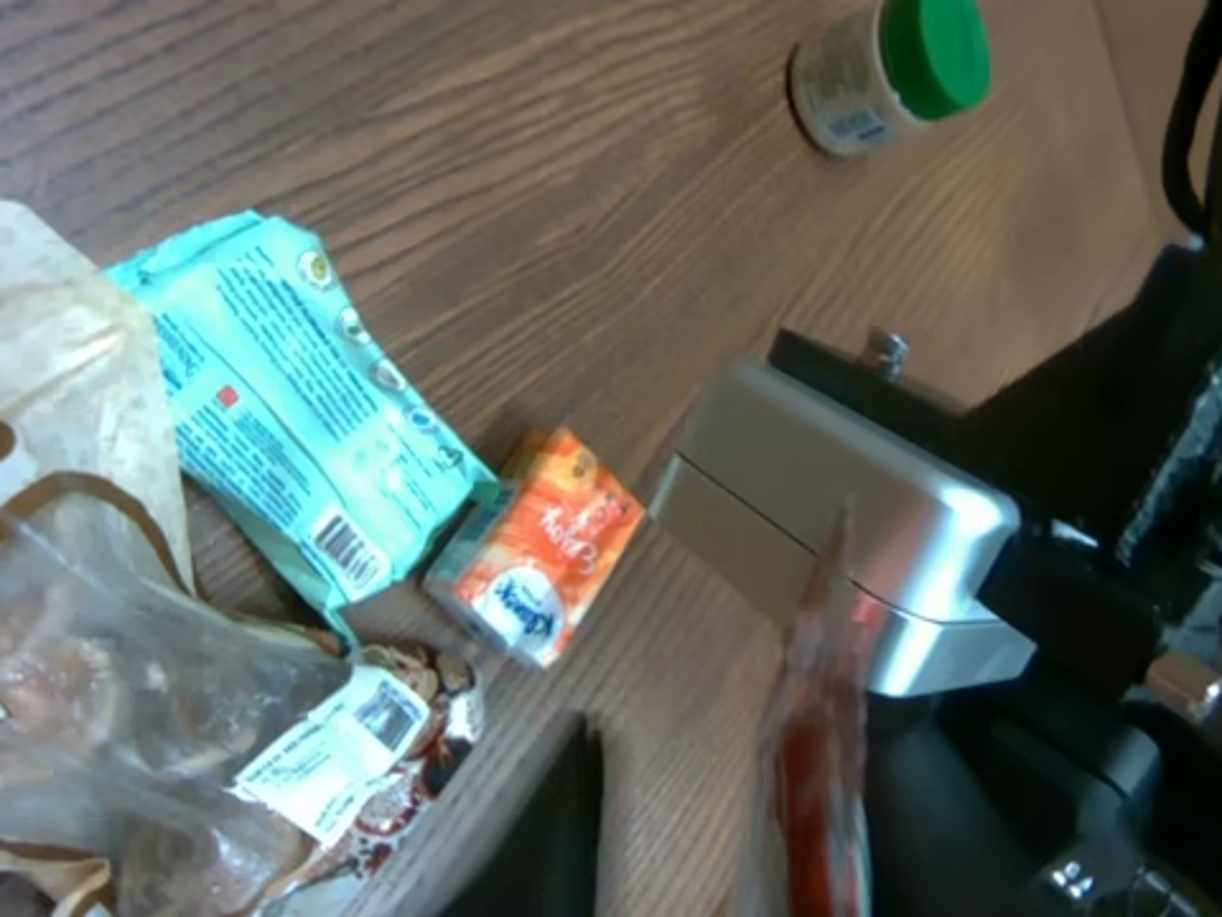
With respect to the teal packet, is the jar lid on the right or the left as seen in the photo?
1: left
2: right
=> 2
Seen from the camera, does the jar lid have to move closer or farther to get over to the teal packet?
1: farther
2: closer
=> 2
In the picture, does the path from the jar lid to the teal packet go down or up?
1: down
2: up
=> 1
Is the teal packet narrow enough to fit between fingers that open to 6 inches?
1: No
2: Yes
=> 2
